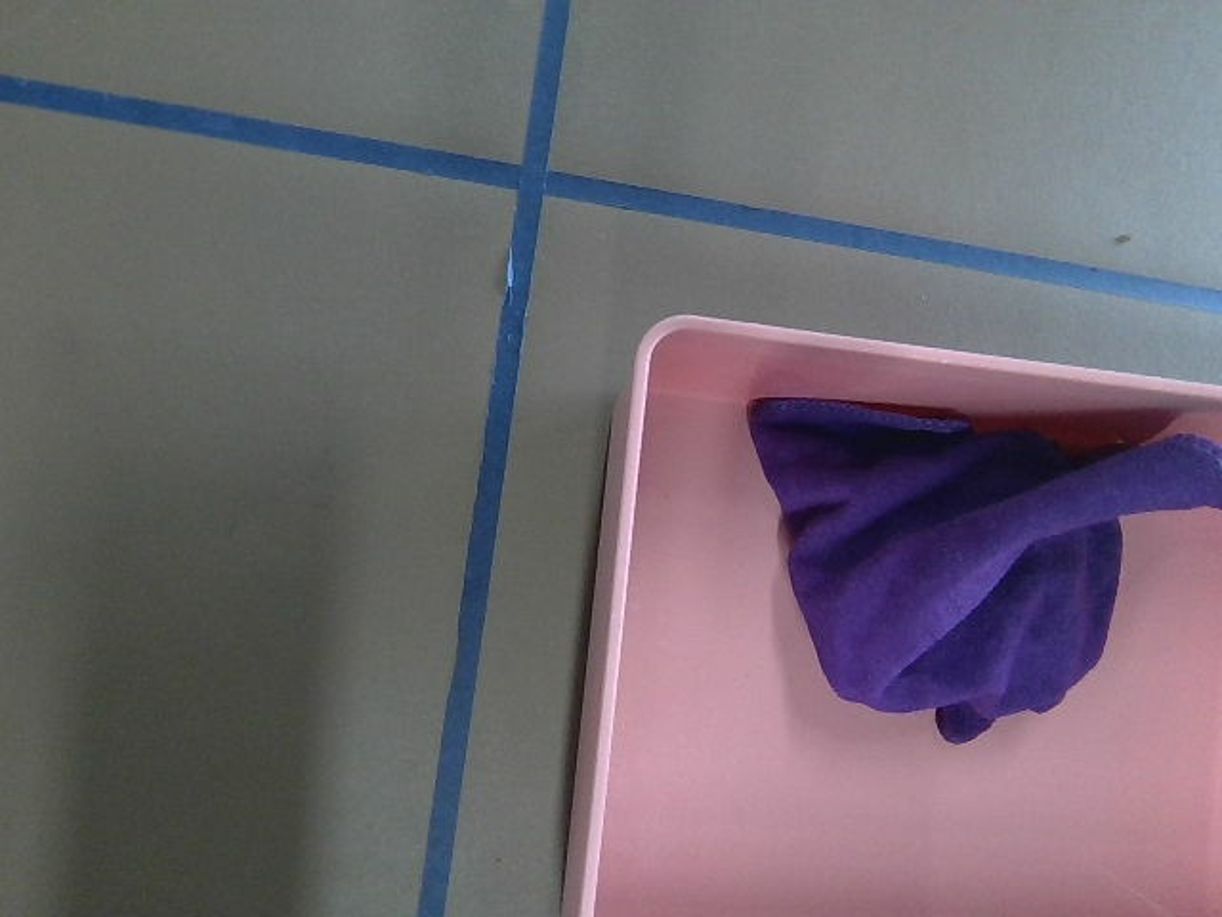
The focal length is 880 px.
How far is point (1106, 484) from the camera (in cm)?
32.0
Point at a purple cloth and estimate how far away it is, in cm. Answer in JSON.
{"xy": [955, 574], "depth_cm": 32.0}
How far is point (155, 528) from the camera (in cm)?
32.5
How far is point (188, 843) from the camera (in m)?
0.323
